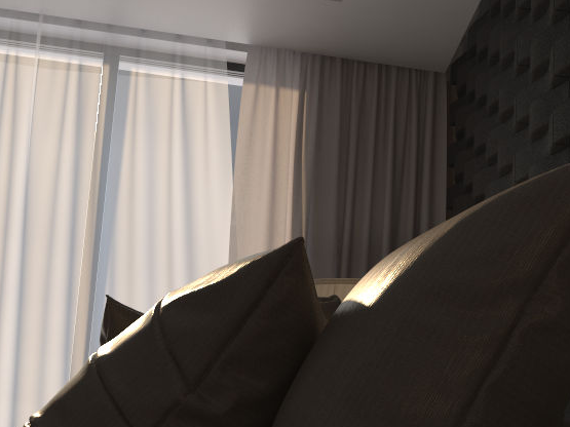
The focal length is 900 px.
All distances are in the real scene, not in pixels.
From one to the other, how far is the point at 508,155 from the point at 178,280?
1636 millimetres

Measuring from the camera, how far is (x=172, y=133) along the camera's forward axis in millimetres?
4114

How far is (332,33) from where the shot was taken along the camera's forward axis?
13.2ft

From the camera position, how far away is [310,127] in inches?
163

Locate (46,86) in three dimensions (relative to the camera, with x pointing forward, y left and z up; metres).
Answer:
(4.01, 1.03, 0.55)

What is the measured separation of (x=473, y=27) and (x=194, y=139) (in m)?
1.30

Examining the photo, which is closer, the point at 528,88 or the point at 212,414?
the point at 212,414

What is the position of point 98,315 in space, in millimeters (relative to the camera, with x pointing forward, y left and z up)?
(3891, 796, -438)

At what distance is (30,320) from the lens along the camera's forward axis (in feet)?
12.3

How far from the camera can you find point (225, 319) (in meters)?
1.12

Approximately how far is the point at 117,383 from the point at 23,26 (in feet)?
10.6

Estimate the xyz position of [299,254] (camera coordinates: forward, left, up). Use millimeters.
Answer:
(1093, -18, -49)

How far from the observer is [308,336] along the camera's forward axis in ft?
3.78

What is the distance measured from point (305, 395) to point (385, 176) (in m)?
3.27

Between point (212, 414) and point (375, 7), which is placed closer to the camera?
point (212, 414)

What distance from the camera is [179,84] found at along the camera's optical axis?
4187 mm

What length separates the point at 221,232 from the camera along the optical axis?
4040 millimetres

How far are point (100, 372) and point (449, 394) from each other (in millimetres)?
509

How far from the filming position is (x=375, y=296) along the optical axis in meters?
1.02

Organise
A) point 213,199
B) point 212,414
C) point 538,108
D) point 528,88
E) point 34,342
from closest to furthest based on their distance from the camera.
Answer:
point 212,414
point 538,108
point 528,88
point 34,342
point 213,199

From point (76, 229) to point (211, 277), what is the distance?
280 cm

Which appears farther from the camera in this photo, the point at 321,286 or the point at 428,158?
the point at 428,158

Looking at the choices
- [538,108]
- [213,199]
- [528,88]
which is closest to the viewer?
[538,108]
